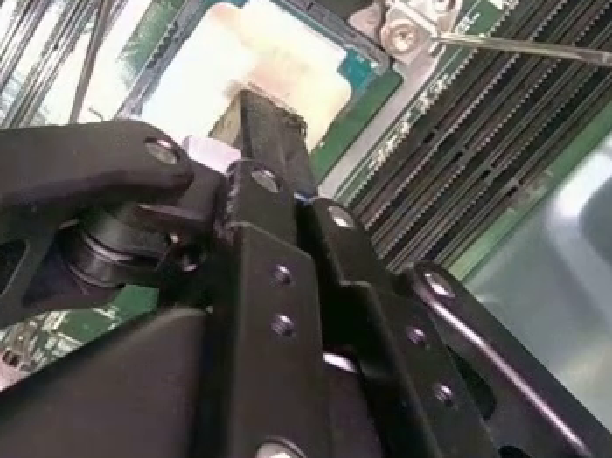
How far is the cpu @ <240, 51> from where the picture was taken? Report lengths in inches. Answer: The cpu @ <240, 51> sits about 6.6 inches away.
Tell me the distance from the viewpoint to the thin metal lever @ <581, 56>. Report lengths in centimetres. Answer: I'd estimate 18.3 centimetres.
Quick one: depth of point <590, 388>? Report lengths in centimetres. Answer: Approximately 17.4 centimetres.
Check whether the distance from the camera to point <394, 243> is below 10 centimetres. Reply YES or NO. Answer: NO
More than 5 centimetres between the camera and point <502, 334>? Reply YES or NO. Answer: YES
